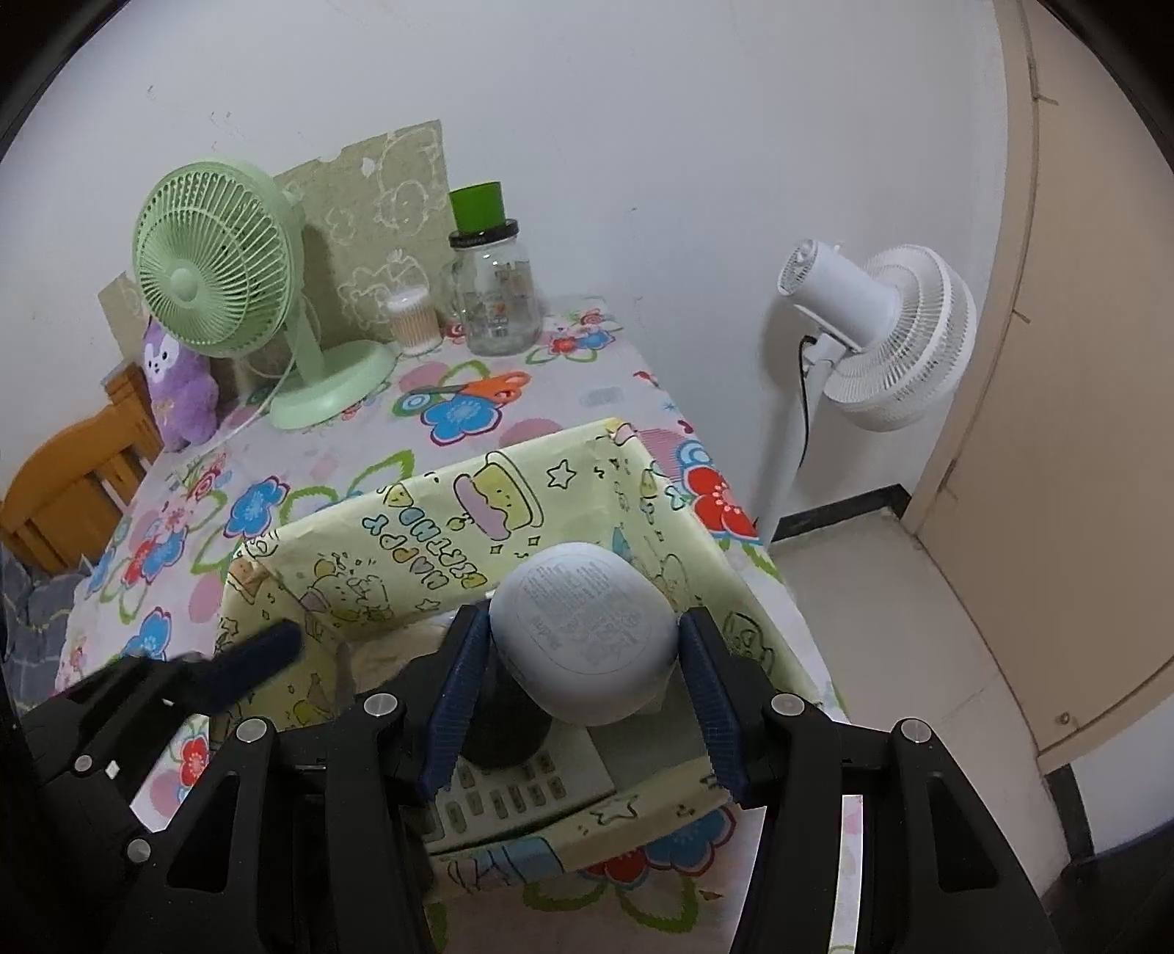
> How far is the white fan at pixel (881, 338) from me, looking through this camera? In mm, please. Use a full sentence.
The white fan at pixel (881, 338) is at a depth of 466 mm.
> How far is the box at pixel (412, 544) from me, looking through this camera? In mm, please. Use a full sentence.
The box at pixel (412, 544) is at a depth of 196 mm.
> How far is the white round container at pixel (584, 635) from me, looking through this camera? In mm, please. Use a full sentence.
The white round container at pixel (584, 635) is at a depth of 110 mm.
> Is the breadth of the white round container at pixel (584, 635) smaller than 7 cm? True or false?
True
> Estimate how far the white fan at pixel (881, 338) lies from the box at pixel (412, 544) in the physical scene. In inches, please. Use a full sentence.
The box at pixel (412, 544) and the white fan at pixel (881, 338) sit about 23.1 in from each other.
